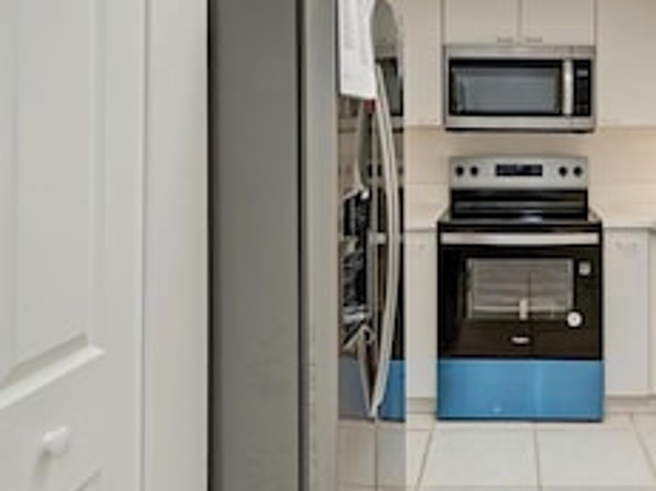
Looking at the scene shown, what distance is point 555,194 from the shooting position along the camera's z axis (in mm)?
3651

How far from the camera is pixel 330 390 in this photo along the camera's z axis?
1.65 metres

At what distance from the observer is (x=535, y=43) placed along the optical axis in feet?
11.1

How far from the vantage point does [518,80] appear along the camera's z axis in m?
3.41

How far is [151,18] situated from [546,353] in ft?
8.26

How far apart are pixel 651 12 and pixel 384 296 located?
228 cm

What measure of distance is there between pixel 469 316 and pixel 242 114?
2.04 metres

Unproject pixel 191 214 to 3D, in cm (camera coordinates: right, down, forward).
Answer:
(-24, -7, 155)

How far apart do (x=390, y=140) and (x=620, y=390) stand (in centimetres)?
202

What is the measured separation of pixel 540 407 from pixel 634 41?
5.92 ft

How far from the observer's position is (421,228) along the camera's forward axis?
343 centimetres

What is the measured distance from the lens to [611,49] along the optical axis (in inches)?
132

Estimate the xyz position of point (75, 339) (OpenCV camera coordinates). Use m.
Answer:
(-0.34, 0.12, 1.22)

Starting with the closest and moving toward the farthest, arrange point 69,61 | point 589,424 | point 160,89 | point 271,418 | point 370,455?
point 69,61, point 160,89, point 271,418, point 370,455, point 589,424

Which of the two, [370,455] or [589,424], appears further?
[589,424]

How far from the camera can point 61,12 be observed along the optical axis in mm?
1114

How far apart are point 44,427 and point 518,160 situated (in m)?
2.93

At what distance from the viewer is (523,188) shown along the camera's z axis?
145 inches

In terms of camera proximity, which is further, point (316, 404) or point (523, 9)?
point (523, 9)

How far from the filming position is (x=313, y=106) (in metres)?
1.54

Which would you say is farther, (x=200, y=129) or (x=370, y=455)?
(x=370, y=455)

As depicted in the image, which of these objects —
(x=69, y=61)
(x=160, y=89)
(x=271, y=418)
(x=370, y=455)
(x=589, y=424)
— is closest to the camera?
(x=69, y=61)

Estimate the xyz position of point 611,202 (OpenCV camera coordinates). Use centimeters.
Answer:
(152, -22, 374)
